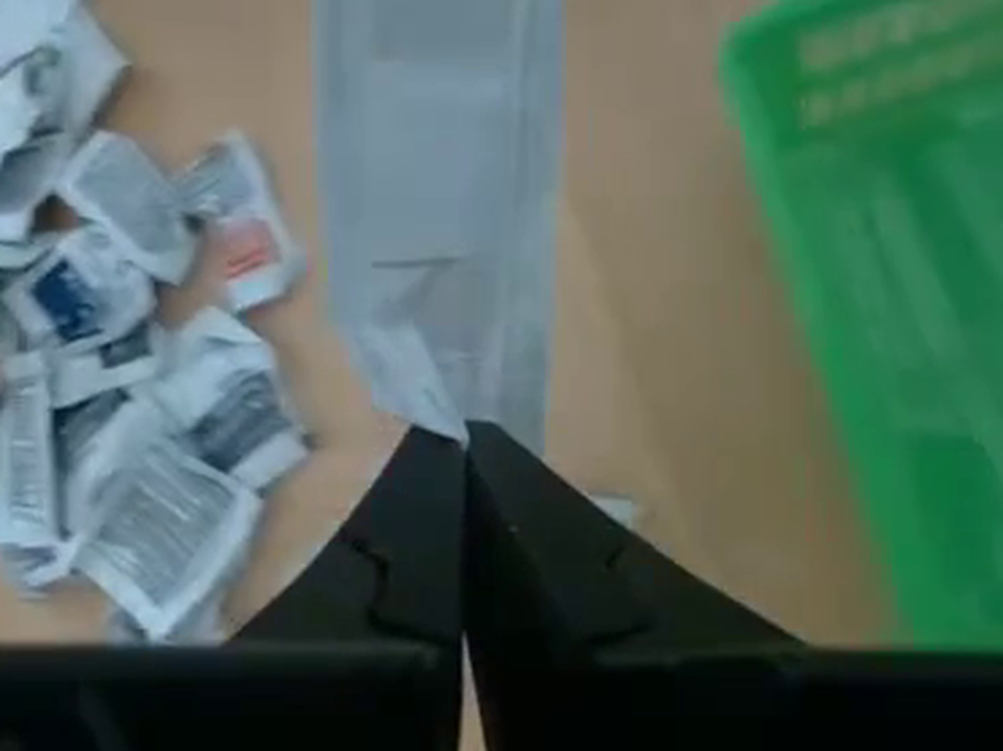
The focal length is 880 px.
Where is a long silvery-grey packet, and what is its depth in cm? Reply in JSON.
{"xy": [437, 147], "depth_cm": 11.0}
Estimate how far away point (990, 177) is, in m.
0.199
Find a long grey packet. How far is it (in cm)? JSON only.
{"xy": [435, 399], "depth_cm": 10.8}
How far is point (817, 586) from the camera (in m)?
0.209
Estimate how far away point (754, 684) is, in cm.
3.8
